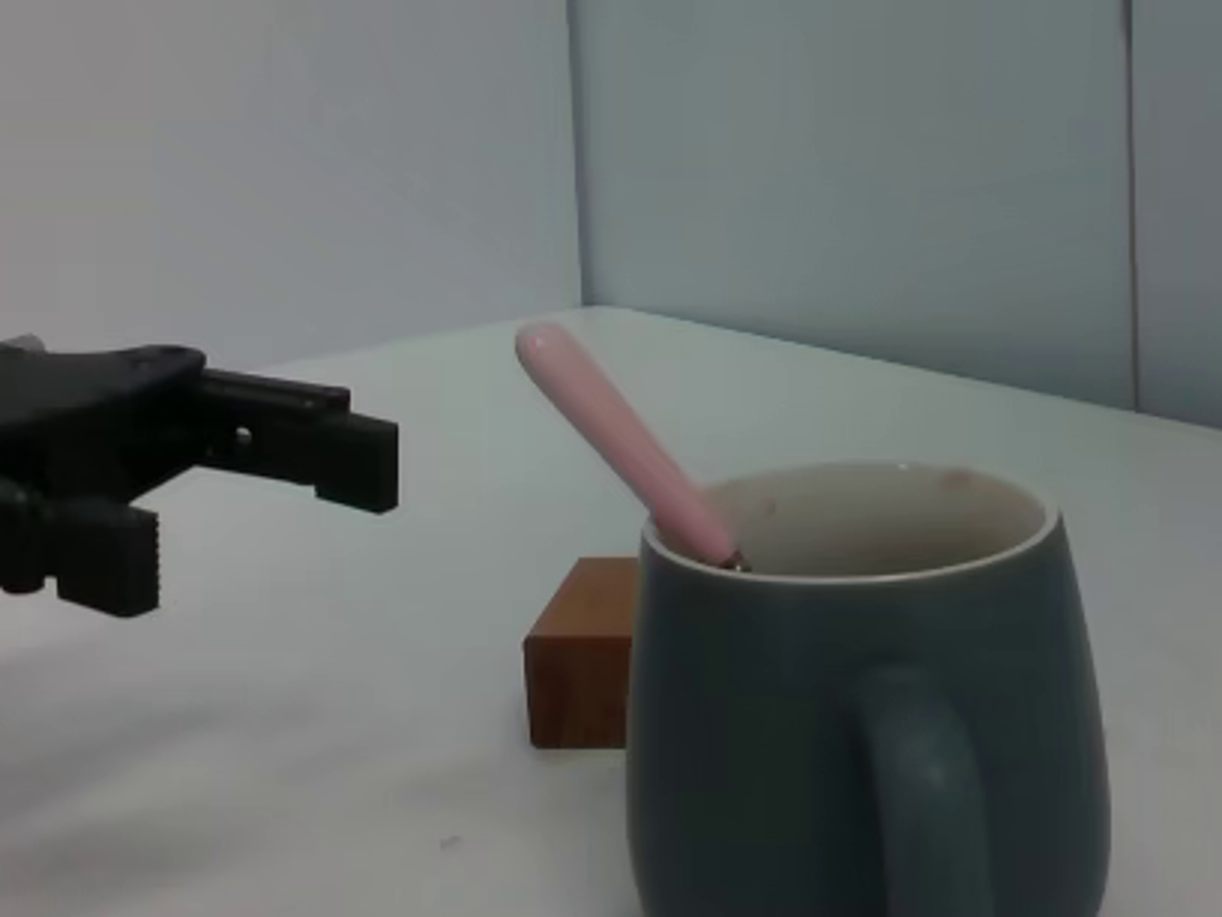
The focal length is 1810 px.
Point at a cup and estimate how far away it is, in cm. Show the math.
Pixel: (864, 747)
Edges: (627, 722), (1103, 722)
Size in the image = 1103 - 627 = 476 px
Actual size ~ 8.6 cm
Distance = focal length * actual size / size in the image = 1810 * 8.6 / 476 = 32.7 cm
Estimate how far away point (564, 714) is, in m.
0.45
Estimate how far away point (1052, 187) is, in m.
0.78
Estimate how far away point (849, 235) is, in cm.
88.3
